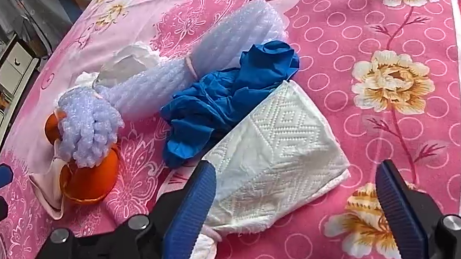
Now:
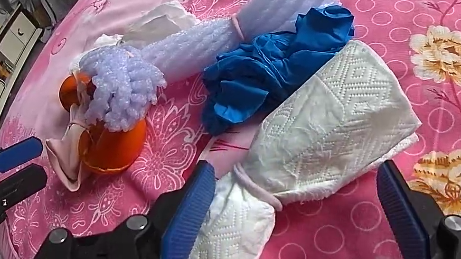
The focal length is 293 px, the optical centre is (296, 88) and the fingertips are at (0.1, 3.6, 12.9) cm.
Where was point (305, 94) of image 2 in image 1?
[238, 135]
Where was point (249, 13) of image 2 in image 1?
[201, 52]
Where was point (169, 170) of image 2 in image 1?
[136, 201]
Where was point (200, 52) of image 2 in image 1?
[159, 91]
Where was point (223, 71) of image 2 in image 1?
[175, 111]
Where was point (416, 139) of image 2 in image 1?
[348, 175]
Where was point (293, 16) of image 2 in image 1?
[239, 53]
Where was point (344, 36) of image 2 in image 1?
[285, 70]
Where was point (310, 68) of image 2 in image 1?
[249, 106]
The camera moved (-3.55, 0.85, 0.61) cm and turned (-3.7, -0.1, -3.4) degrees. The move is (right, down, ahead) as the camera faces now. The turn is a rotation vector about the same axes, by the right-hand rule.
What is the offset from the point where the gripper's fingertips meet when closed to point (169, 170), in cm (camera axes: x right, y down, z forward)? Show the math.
Same point in image 1: (136, 201)
Lens distortion: too large to triangulate
Depth by eye ≈ 17.5 cm
Right of the camera ≈ -8.4 cm
Down from the camera ≈ 5.4 cm
From the fingertips = (right, down, depth) - fingertips = (-8.4, 5.4, 17.5) - (0.1, 3.6, 12.9) = (-8.5, 1.8, 4.6) cm
Would the fingertips close on that exact spot? no
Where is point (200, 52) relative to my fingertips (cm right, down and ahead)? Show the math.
Same point in image 1: (159, 91)
Lens distortion: too large to triangulate
Depth by eye ≈ 19.6 cm
Right of the camera ≈ -6.8 cm
Down from the camera ≈ -2.5 cm
From the fingertips = (right, down, depth) - fingertips = (-6.8, -2.5, 19.6) - (0.1, 3.6, 12.9) = (-6.9, -6.1, 6.7) cm
Would the fingertips close on that exact spot? no
